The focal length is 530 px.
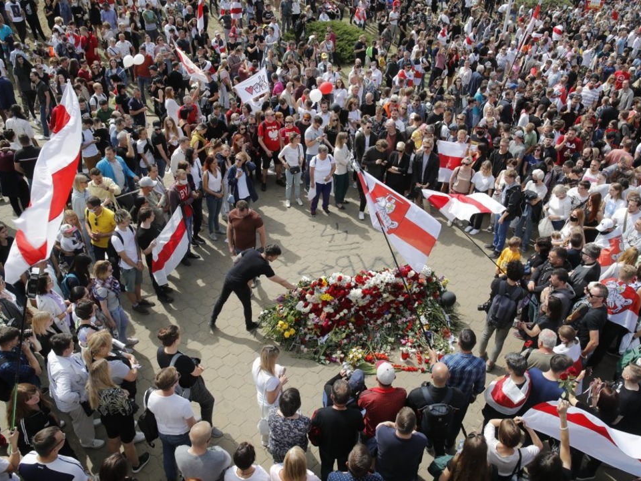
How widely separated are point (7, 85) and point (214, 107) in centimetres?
592

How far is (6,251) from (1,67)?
348 inches

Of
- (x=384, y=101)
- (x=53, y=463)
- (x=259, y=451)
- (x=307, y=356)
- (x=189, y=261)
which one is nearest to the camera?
(x=53, y=463)

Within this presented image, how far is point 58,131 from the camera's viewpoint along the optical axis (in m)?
5.33

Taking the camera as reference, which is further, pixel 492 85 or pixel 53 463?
pixel 492 85

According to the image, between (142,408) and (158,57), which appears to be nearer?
(142,408)

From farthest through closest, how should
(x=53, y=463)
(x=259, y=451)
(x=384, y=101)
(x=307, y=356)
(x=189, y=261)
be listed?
(x=384, y=101), (x=189, y=261), (x=307, y=356), (x=259, y=451), (x=53, y=463)

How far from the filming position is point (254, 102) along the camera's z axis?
1280cm

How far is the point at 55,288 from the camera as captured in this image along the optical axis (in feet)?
23.6

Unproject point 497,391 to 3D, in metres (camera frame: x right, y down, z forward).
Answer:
(1.88, 1.60, 5.61)

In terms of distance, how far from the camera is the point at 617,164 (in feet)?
34.6

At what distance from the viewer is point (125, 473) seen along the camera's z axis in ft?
14.7

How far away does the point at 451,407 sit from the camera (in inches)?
205

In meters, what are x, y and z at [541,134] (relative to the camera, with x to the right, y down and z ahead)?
(5.05, -2.42, 12.07)

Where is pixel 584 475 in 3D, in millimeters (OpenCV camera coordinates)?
(3010, 2683, 5995)

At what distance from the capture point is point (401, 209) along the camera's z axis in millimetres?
6728

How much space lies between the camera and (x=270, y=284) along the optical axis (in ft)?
30.7

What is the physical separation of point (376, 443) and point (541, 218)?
288 inches

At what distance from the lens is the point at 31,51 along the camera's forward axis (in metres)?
18.7

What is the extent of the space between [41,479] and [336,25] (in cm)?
2166

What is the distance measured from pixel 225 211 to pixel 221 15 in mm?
13774

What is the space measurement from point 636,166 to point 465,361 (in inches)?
326
